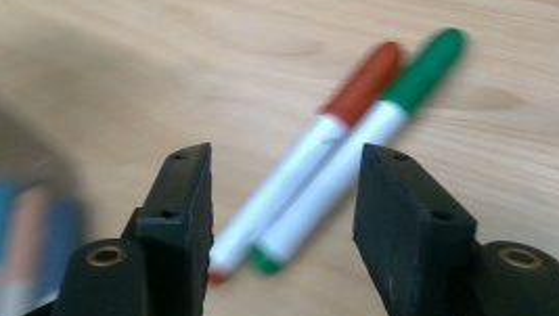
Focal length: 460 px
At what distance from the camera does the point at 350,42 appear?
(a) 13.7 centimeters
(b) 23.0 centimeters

b

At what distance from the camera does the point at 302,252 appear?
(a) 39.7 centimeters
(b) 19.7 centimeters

b

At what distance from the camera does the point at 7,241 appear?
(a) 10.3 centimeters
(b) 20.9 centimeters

b

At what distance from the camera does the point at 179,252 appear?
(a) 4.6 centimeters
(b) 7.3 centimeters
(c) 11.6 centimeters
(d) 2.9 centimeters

b

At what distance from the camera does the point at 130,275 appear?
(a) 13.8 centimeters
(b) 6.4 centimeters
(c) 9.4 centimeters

b

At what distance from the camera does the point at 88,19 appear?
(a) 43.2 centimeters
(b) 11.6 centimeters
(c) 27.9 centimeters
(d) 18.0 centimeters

c

